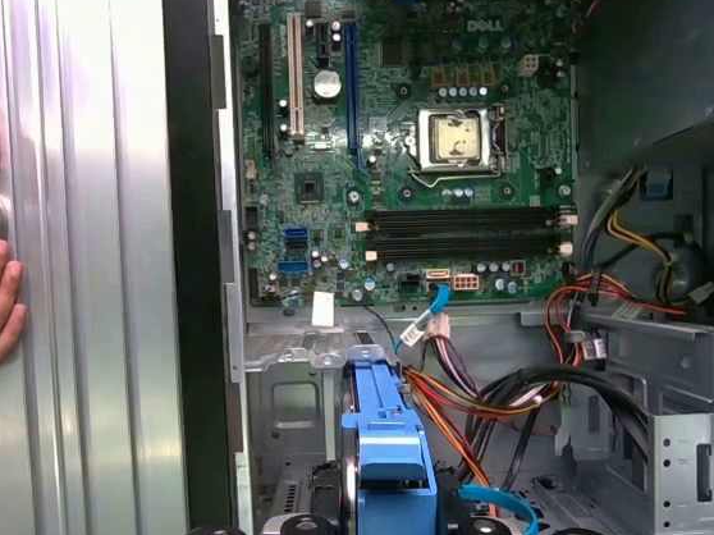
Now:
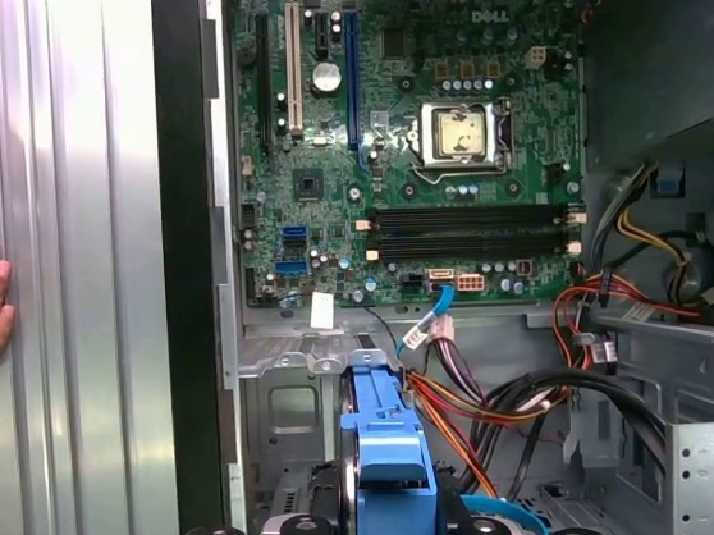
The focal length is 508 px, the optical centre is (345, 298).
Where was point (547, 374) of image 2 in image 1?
[539, 370]
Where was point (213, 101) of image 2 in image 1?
[220, 111]
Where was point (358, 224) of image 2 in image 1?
[358, 226]
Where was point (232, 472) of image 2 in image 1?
[238, 461]
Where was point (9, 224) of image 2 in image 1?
[20, 225]
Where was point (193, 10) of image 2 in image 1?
[202, 24]
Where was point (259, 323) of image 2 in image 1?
[262, 321]
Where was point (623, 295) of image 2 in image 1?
[613, 294]
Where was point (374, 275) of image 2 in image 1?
[373, 275]
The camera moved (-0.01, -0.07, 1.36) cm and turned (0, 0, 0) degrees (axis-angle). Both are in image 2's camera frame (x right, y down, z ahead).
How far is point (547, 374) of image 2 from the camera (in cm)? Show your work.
In image 1: (539, 370)
Lens distortion: small
Corrected for the turn = (539, 370) rotated by (0, 0, 0) degrees = (539, 370)
Shift in x = 539 - 547 = -8 px, too small to triangulate
Depth by eye ≈ 32.5 cm
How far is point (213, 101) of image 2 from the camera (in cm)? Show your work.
In image 1: (220, 111)
Lens distortion: small
Corrected for the turn = (220, 111) rotated by (0, 0, 0) degrees = (220, 111)
Shift in y = 111 - 101 = 10 px
Pixels from centre = 111 - 298 = -187 px
Depth = (focal length * move down - pixels from centre * move ahead) / shift = (508 * (-0.07) - (-187) * 1.36) / 10 = (-35.56 - (-254.32)) / 10 = 218.76 / 10 = 21.9 cm
